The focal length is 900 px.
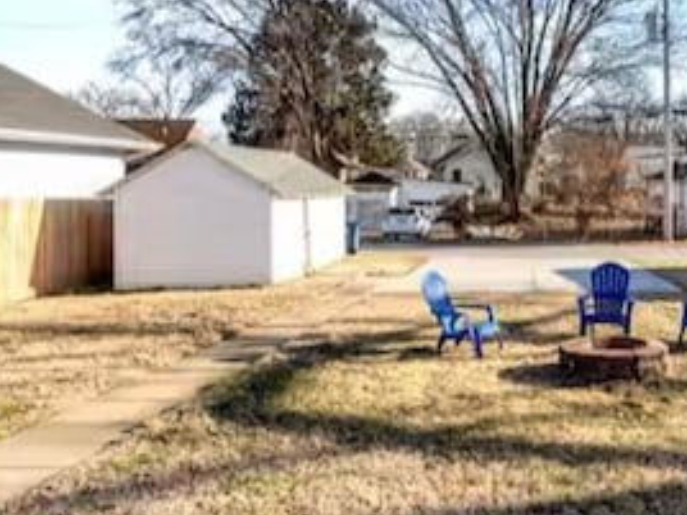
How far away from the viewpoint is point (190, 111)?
57830 millimetres

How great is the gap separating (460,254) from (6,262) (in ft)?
46.4

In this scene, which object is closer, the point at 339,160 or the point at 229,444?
the point at 229,444

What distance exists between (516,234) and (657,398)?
93.6 feet

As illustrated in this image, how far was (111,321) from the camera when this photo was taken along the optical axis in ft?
44.8

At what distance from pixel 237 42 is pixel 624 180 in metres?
19.5

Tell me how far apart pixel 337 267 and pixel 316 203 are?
1664 millimetres

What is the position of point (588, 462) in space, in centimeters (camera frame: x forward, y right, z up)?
(592, 163, -137)

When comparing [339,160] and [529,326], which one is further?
[339,160]

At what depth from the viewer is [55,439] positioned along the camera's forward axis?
7.34 meters

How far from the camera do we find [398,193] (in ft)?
166

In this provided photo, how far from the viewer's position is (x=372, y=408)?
7679 mm

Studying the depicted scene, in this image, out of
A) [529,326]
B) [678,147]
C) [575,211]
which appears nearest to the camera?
[529,326]

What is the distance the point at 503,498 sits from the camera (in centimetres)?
534

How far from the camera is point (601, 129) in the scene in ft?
150

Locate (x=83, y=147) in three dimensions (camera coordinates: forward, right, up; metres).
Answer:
(22.30, -5.87, 2.61)

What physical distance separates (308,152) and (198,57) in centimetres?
668

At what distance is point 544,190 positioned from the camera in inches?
1851

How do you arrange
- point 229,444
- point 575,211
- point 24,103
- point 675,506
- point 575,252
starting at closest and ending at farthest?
point 675,506 < point 229,444 < point 24,103 < point 575,252 < point 575,211

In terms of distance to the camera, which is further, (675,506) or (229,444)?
(229,444)

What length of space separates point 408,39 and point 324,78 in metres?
6.61

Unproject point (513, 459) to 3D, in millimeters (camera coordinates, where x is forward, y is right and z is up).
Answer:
(6078, 1155, -1362)

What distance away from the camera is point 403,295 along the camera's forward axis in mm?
16119
